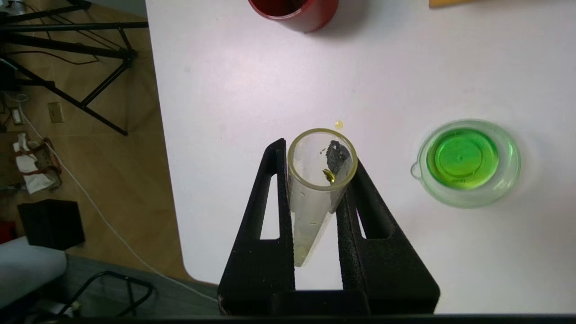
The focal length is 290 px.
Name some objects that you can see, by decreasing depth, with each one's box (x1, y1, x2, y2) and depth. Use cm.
- black box: [18, 199, 85, 250], 179.2 cm
- clear dish: [411, 120, 521, 208], 32.0 cm

